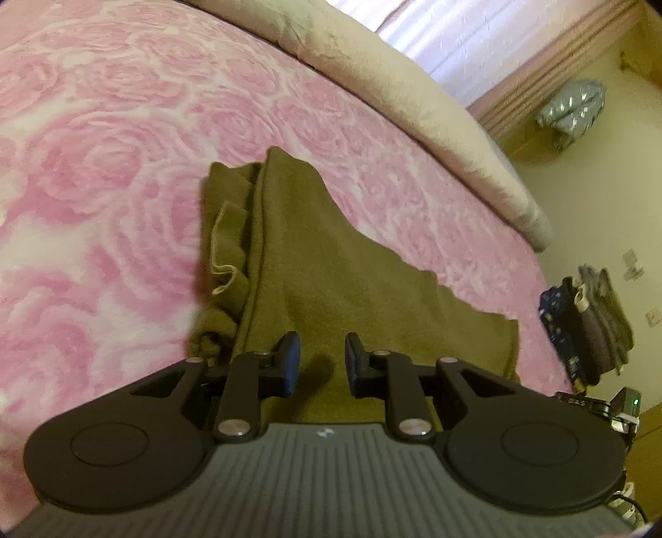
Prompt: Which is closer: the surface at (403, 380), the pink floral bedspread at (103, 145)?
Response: surface at (403, 380)

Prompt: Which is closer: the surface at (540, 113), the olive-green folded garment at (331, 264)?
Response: olive-green folded garment at (331, 264)

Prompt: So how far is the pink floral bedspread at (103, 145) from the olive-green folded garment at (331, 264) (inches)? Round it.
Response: 8

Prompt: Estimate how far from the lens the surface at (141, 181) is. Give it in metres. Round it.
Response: 0.18

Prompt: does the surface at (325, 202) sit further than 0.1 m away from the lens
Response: yes

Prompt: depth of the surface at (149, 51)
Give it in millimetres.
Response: 261

